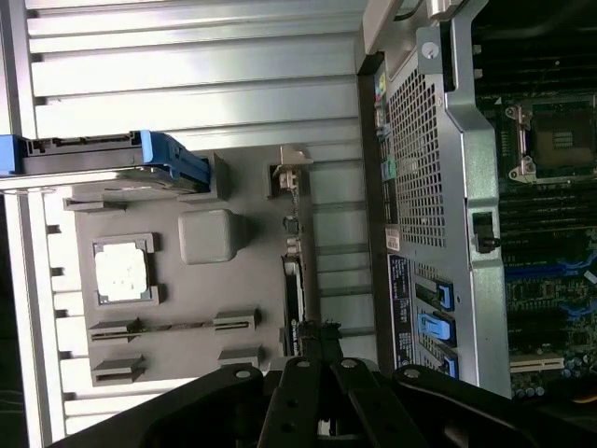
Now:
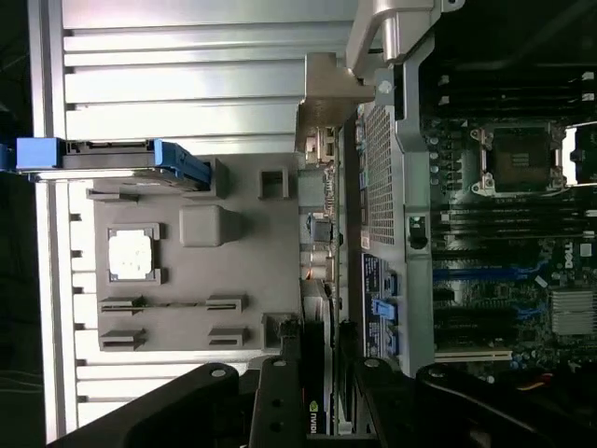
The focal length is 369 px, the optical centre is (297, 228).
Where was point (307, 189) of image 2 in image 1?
[320, 185]
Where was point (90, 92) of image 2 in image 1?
[61, 83]
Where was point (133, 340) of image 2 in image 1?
[131, 370]
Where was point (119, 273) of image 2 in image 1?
[110, 294]
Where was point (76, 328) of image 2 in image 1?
[61, 357]
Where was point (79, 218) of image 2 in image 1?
[58, 230]
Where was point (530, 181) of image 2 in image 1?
[574, 163]
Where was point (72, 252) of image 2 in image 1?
[51, 270]
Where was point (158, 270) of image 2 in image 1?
[154, 287]
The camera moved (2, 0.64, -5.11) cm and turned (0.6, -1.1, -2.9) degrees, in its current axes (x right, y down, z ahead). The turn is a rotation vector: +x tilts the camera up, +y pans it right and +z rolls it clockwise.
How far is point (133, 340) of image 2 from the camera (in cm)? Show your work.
Same point in image 1: (131, 370)
Lens distortion: small
With the camera's turn undone = (131, 370) rotated by (-0.6, 1.1, 2.9) degrees = (132, 365)
Parallax in y = 365 − 340 = 25 px
Pixels from centre = 365 − 228 = 137 px
Depth = (focal length × move down − pixels from centre × move ahead) / parallax = (369 × 0.64 − 137 × (-5.11)) / 25 = (236.16 − (-700.07)) / 25 = 936.23 / 25 = 37.4 cm
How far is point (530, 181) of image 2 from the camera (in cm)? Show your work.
Same point in image 1: (574, 163)
Lens distortion: small
With the camera's turn undone = (574, 163) rotated by (-0.6, 1.1, 2.9) degrees = (588, 180)
Parallax in x = 588 − 530 = 58 px
Pixels from centre = 588 − 297 = 291 px
Depth = (focal length × move right − pixels from centre × move ahead) / parallax = (369 × 2 − 291 × (-5.11)) / 58 = (738 − (-1487.01)) / 58 = 2225.01 / 58 = 38.4 cm
